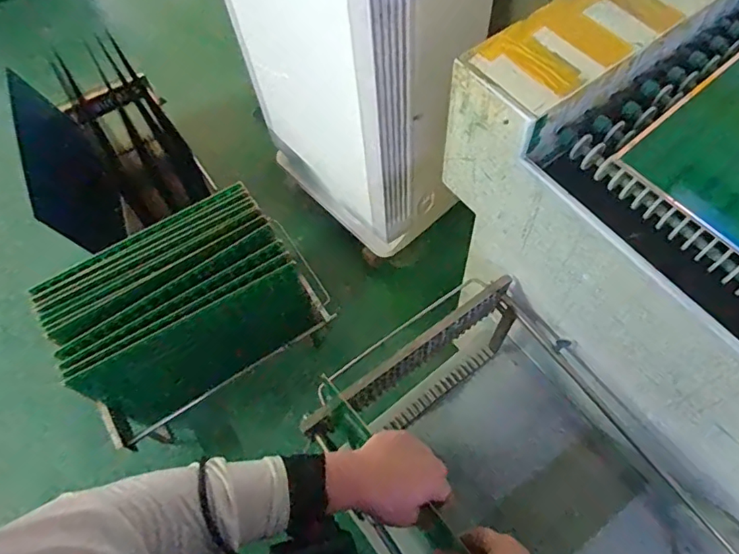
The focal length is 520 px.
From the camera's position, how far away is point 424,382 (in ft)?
3.475

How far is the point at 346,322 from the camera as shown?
188.4 cm

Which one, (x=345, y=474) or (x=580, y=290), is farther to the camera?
(x=580, y=290)

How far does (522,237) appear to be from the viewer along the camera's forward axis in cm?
78.0

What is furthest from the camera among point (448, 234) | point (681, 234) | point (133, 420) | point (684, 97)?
point (448, 234)

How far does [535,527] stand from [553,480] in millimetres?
90

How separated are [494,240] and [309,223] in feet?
3.582

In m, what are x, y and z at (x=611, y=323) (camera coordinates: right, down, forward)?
(0.348, 0.066, 0.717)

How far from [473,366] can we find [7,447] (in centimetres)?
149.0

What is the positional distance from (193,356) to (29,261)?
0.886 meters

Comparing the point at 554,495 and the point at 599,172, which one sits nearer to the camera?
the point at 599,172

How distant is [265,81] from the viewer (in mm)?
1630

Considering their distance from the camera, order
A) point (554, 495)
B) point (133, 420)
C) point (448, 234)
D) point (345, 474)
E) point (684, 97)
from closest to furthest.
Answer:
point (345, 474) < point (684, 97) < point (554, 495) < point (133, 420) < point (448, 234)

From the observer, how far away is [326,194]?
1811 mm

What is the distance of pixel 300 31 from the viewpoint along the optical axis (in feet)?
4.971

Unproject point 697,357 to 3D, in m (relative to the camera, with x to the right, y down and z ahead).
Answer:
(0.403, 0.098, 0.605)

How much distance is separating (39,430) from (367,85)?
1.501 m

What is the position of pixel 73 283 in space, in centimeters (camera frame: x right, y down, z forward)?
(-70.3, 1.2, 131.5)

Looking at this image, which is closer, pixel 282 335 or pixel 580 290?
pixel 580 290

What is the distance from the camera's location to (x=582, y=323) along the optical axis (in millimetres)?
796

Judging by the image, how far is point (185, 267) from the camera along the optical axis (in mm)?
1338

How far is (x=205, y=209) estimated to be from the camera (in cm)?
138.3

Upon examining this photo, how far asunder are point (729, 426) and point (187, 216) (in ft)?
4.065
